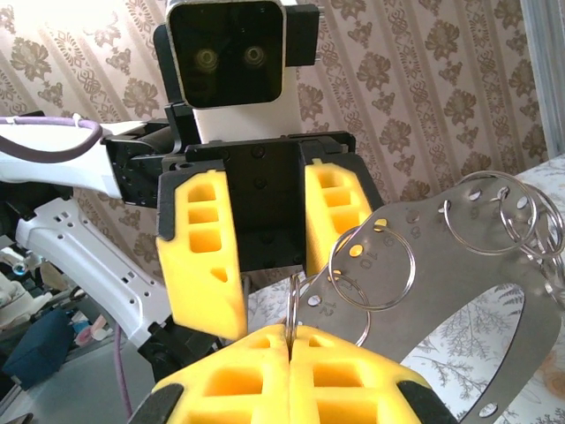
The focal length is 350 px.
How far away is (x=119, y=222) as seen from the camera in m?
0.711

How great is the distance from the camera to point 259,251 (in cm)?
17.7

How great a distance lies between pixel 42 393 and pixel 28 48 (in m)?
0.664

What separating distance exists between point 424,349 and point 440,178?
1.451 feet

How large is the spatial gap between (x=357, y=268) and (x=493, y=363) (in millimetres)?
330

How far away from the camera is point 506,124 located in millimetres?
713

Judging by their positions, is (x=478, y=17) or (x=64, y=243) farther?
(x=478, y=17)

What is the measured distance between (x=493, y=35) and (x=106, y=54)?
72.7 centimetres

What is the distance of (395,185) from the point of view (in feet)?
2.408

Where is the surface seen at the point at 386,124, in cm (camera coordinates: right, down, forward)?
(20.4, -17.6, 69.3)

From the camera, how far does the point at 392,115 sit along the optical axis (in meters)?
0.689

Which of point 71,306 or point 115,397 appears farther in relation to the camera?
point 71,306

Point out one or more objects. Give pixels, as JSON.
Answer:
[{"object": "grey metal plate", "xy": [441, 276]}]

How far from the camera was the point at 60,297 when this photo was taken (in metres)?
1.166

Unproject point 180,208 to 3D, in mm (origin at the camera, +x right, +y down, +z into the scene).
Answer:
(-38, -1, 126)

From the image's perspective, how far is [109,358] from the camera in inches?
27.79

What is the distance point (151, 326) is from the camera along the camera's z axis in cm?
39.4

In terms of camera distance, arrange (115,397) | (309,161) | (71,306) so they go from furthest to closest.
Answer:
1. (71,306)
2. (115,397)
3. (309,161)
